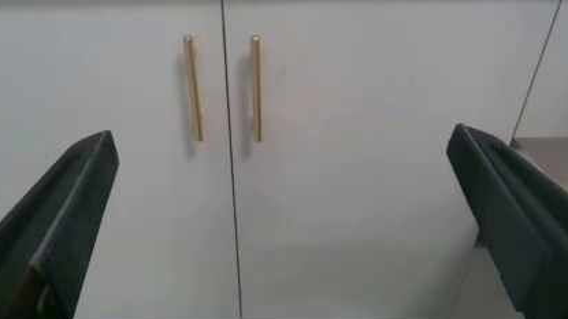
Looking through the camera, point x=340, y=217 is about 718 mm away.
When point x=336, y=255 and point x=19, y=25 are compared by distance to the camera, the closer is point x=19, y=25.
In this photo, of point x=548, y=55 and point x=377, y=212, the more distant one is point x=377, y=212.
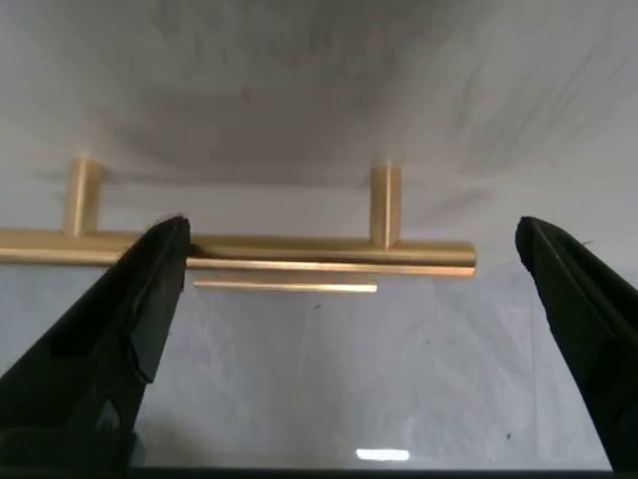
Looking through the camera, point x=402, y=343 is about 537 mm away.
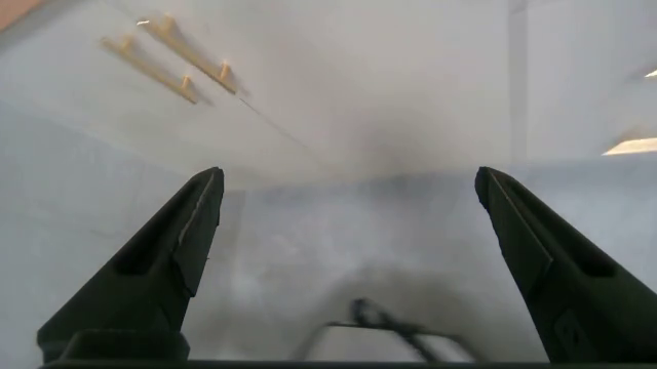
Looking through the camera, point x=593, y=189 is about 706 mm away.
